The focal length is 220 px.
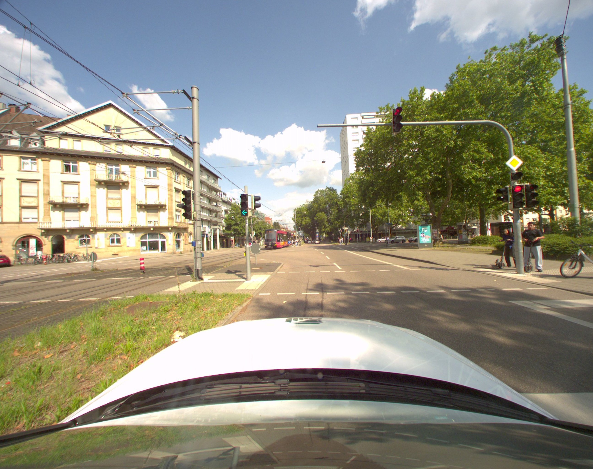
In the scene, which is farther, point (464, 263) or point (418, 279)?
point (464, 263)

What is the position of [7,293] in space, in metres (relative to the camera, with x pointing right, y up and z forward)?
(-10.55, -2.13, 7.99)

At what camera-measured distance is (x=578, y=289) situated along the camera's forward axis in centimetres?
567

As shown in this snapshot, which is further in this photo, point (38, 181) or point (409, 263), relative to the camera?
point (38, 181)

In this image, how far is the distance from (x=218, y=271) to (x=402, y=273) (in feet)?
27.4

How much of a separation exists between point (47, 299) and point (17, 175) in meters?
40.9

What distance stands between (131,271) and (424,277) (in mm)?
15533

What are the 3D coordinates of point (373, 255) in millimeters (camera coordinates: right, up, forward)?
(6235, -1915, 19101)

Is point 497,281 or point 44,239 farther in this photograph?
point 44,239

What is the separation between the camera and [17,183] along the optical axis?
30.6m

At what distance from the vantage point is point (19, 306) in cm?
589

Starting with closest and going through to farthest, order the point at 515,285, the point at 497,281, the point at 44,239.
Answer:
the point at 515,285 → the point at 497,281 → the point at 44,239

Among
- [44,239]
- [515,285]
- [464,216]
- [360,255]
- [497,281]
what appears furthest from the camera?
[464,216]

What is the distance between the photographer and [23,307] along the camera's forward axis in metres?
5.69

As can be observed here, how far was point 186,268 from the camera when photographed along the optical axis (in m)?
13.5

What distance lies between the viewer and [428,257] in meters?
13.9

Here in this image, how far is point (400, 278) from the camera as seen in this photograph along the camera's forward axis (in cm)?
802

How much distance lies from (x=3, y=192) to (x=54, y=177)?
18.4 ft

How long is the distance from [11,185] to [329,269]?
151 feet

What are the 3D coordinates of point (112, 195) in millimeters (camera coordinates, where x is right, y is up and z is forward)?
(-29430, 5841, 34747)

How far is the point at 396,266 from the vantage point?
11463 millimetres

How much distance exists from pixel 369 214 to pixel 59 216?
57.5 metres

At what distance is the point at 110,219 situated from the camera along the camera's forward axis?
34528mm
